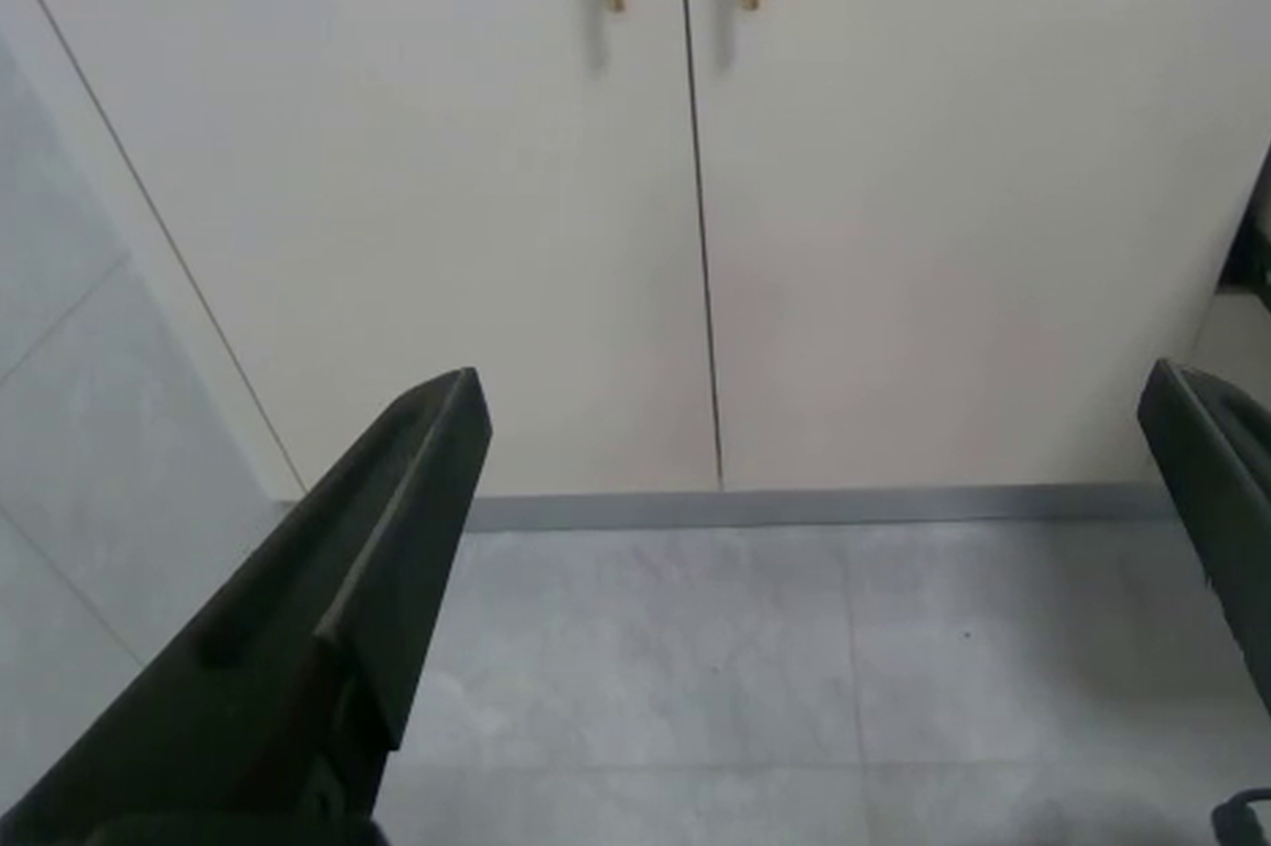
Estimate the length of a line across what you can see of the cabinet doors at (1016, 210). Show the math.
Physical size ≈ 41.7 cm
Opposite edges: (703, 210), (1242, 210)
Apparent size = 1242 - 703 = 539 px
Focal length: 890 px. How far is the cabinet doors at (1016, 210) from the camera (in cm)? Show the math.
Depth = focal length * physical size / apparent size = 890 * 41.7 / 539 = 68.9 cm
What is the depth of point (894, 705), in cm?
85.1
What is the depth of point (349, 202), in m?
0.664
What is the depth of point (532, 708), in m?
0.863
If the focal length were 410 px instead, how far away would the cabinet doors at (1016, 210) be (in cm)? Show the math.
Depth = focal length * physical size / apparent size = 410 * 41.7 / 539 = 31.7 cm
